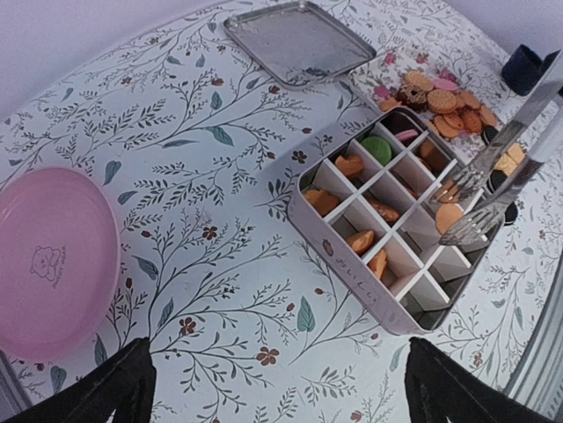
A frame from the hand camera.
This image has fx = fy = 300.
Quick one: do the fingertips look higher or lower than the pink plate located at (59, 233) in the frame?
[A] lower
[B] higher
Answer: [A]
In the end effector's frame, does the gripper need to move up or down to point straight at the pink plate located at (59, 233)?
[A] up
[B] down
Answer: [B]
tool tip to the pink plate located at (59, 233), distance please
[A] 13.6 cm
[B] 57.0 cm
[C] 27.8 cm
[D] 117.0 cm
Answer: [C]
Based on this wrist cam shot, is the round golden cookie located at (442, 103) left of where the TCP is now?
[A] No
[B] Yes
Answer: [A]
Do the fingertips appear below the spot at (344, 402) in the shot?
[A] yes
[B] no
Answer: [B]
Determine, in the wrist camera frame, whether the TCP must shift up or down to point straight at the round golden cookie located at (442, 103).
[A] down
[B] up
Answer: [B]
